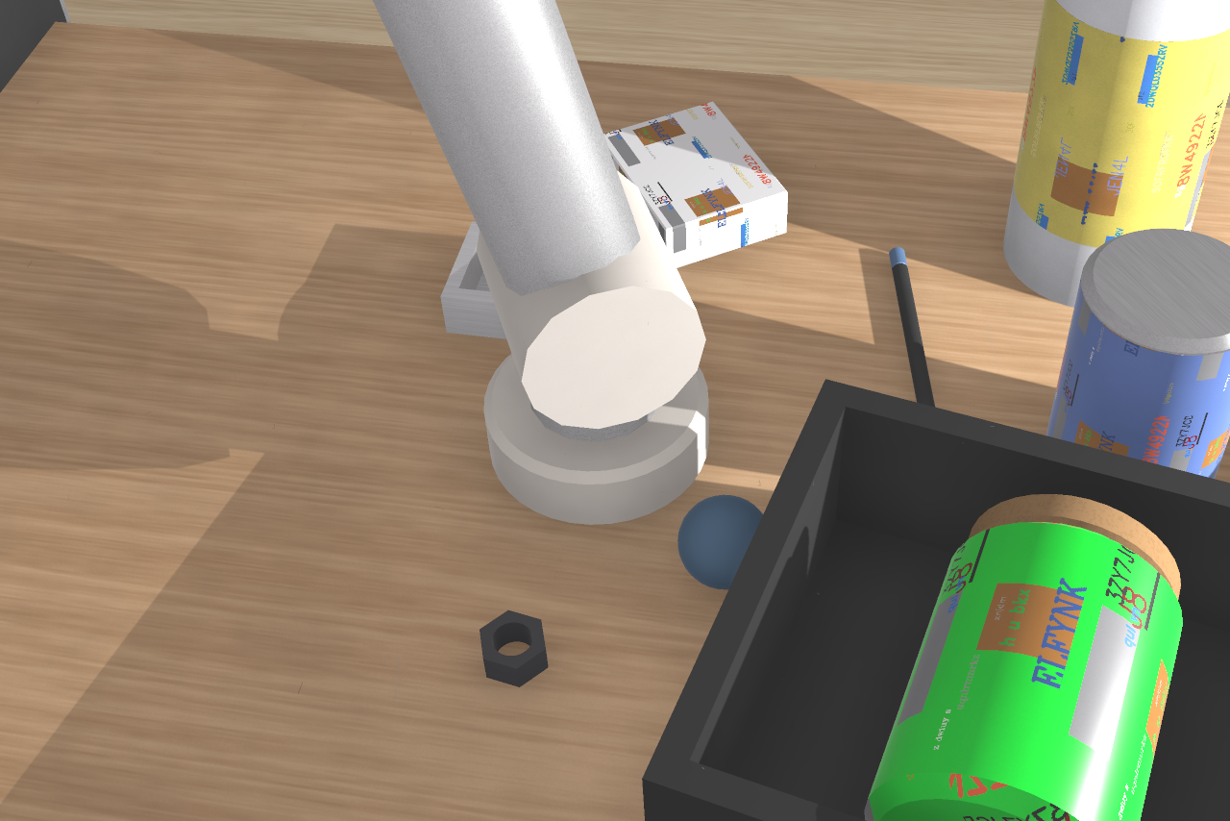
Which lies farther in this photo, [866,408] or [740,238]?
[740,238]

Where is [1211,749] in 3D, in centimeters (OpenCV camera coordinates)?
(22.9, 13.0, 61.1)

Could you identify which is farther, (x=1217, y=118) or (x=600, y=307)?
(x=1217, y=118)

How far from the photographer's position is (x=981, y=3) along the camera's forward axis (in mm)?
2300

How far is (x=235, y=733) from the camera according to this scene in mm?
639

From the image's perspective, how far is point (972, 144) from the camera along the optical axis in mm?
880

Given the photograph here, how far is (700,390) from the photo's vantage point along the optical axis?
0.711 m

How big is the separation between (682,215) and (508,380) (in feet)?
0.477

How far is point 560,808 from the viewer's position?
0.609 meters

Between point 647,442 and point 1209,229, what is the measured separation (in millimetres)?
339

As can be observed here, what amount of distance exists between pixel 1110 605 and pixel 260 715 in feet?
1.095

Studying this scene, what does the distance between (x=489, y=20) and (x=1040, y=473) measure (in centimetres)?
27.8

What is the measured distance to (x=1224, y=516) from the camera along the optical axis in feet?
1.982

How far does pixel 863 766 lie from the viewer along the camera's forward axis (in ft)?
2.009

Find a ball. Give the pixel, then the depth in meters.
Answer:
(717, 538), 0.651 meters

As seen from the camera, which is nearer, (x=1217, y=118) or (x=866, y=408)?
(x=866, y=408)

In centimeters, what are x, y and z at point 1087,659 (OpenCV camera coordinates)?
(16.0, 8.5, 53.9)

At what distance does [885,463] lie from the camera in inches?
25.95

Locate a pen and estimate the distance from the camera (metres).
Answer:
(911,328), 0.771 metres
